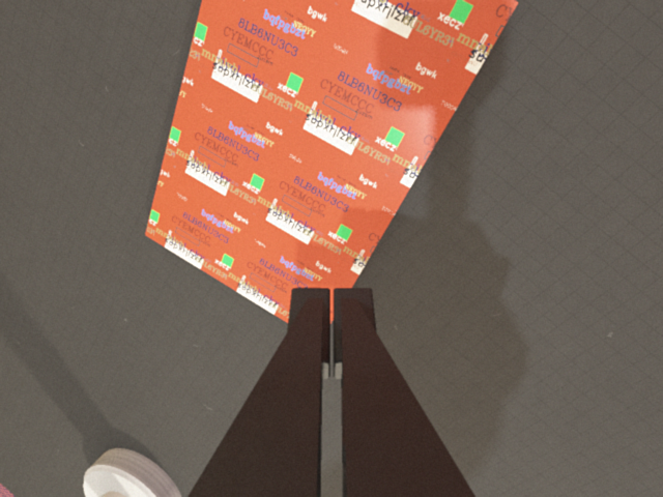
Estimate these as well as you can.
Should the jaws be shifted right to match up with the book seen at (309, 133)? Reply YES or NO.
NO.
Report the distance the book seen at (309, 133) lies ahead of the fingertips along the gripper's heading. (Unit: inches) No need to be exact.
4
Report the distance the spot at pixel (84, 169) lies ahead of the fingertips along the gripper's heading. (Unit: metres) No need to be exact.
0.14
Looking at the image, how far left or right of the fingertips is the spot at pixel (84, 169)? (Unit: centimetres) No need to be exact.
left 15
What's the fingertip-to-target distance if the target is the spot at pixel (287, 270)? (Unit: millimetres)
103
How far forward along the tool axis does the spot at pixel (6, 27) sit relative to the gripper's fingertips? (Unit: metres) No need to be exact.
0.17
